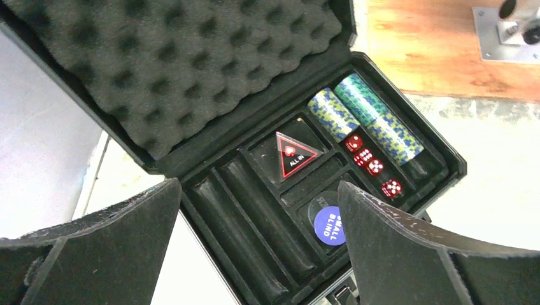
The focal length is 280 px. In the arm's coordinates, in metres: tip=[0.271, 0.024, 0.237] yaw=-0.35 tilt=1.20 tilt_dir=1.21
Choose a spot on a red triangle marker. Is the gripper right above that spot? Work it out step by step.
Red triangle marker: pixel (291, 156)
Where the gripper would land: (258, 219)
Gap right in the image ≈ 0.043 m
Gap up in the image ≈ 0.085 m
Image right, in the arm's axes = (cos(yaw), sin(yaw)) = (cos(-0.35), sin(-0.35)) = (0.939, -0.343)
Image up, in the arm's axes = (-sin(yaw), cos(yaw)) = (0.343, 0.939)
Move = gap right * image right + gap up * image up = 0.043 * (0.939, -0.343) + 0.085 * (0.343, 0.939) = (0.070, 0.065) m
Goal = tip + move = (0.271, 0.024) + (0.070, 0.065) = (0.341, 0.089) m
Distance to move = sqrt(0.070^2 + 0.065^2) = 0.096 m
Lined up (within 0.02 m)? 0.096 >= 0.02, so no
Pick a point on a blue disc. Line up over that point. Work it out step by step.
Blue disc: pixel (330, 224)
Where the gripper would land: (258, 219)
Gap right in the image ≈ 0.090 m
Gap up in the image ≈ -0.004 m
Image right, in the arm's axes = (cos(yaw), sin(yaw)) = (cos(-0.35), sin(-0.35)) = (0.939, -0.343)
Image up, in the arm's axes = (-sin(yaw), cos(yaw)) = (0.343, 0.939)
Move = gap right * image right + gap up * image up = 0.090 * (0.939, -0.343) + (-0.004) * (0.343, 0.939) = (0.083, -0.035) m
Goal = tip + move = (0.271, 0.024) + (0.083, -0.035) = (0.354, -0.011) m
Distance to move = sqrt(0.083^2 + (-0.035)^2) = 0.090 m
Lined up already (within 0.02 m)? 0.090 >= 0.02, so no
